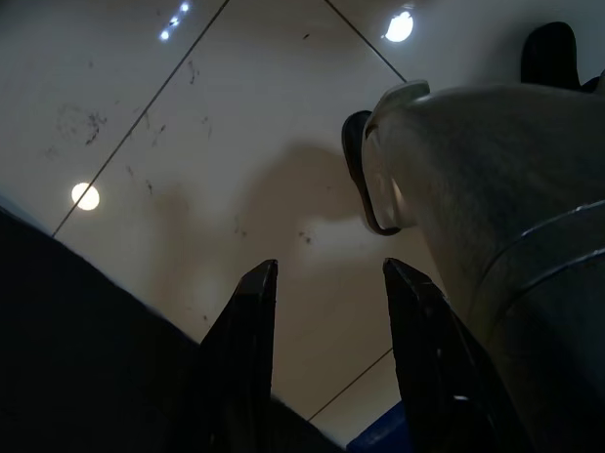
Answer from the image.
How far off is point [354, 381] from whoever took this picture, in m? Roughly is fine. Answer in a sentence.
The z-distance from the camera to point [354, 381] is 0.70 metres.

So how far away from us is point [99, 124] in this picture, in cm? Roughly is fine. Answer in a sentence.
In camera coordinates, point [99, 124] has a depth of 58 centimetres.

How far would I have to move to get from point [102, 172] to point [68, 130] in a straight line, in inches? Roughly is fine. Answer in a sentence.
A string stretched from point [102, 172] to point [68, 130] would measure 3 inches.

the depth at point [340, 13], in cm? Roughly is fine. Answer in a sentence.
From the lens, point [340, 13] is about 52 centimetres away.

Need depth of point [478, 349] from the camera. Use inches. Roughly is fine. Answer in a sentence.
The camera is separated from point [478, 349] by 3 inches.

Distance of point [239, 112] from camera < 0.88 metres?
Yes

